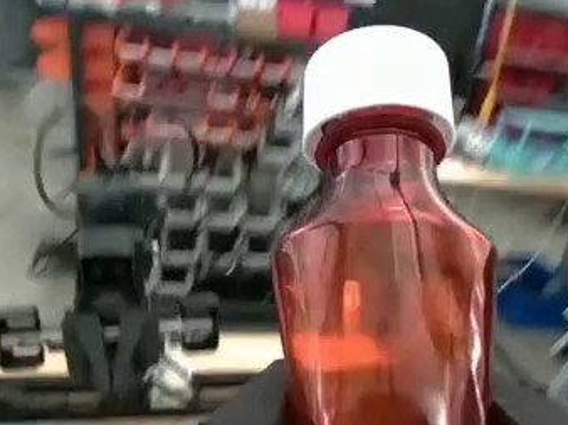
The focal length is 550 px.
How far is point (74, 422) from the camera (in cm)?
61.5
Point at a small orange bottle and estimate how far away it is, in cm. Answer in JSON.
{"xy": [383, 262], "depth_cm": 8.2}
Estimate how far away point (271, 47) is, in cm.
196.1
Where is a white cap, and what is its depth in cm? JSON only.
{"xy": [380, 66], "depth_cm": 9.9}
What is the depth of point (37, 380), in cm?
64.0
